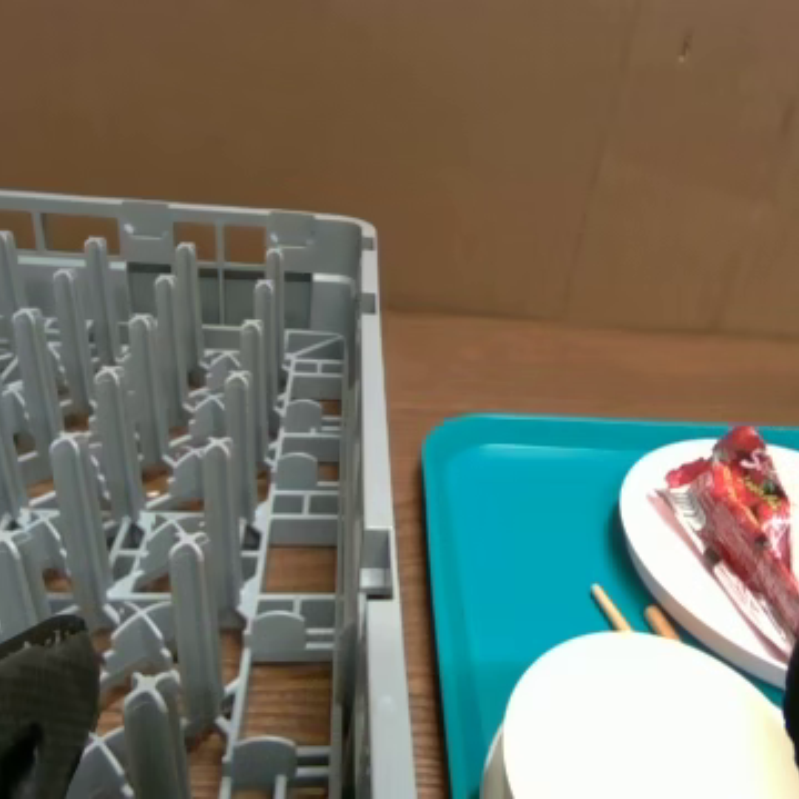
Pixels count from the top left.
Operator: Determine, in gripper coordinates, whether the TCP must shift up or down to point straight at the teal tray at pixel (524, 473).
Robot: down
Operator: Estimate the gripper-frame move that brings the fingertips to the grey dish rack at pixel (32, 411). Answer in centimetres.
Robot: 20.6 cm to the left; 8.9 cm down; 24.7 cm forward
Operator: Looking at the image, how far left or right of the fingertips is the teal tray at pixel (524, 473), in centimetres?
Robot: 4.6 cm to the right
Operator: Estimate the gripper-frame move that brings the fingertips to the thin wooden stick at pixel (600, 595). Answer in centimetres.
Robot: 7.3 cm to the right; 15.9 cm down; 19.4 cm forward
